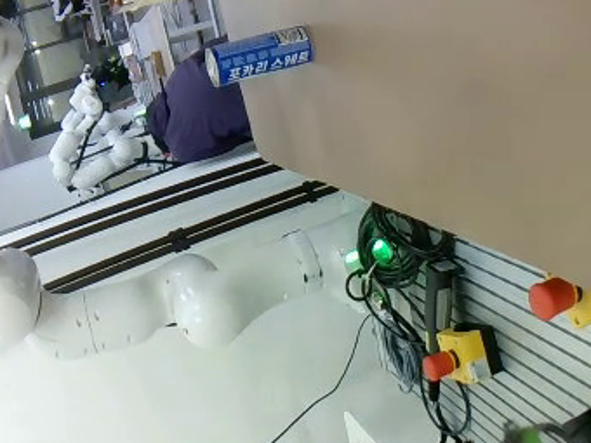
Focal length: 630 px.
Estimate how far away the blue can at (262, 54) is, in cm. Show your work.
Real size ≈ 13.7 cm
Edges: (209, 69), (311, 41)
Size in the image = √((311 - 209)² + (69 - 41)²) = 106 px
Distance from the camera = focal length × real size / size in the image = 630 × 13.7 / 106 = 81.4 cm
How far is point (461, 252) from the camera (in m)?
0.90
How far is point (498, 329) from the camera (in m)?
0.87
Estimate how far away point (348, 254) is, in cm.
108.5
